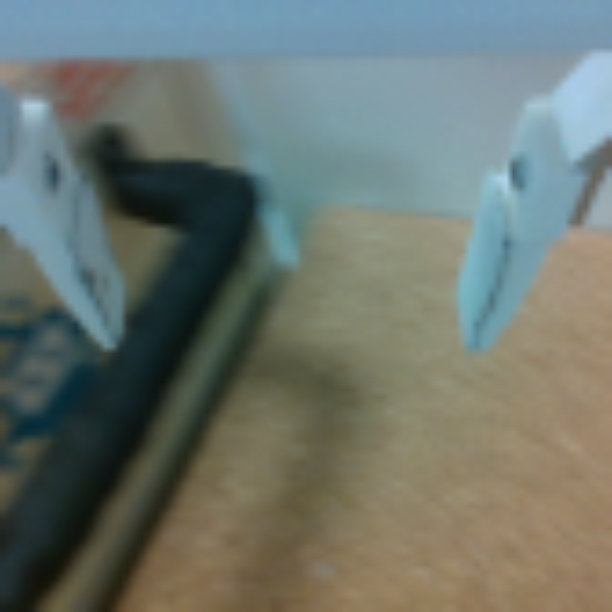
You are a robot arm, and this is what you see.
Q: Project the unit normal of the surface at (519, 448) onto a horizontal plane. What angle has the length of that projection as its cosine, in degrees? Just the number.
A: 90
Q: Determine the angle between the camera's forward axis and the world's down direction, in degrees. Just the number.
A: 42
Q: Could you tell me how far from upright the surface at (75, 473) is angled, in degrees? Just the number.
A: 66
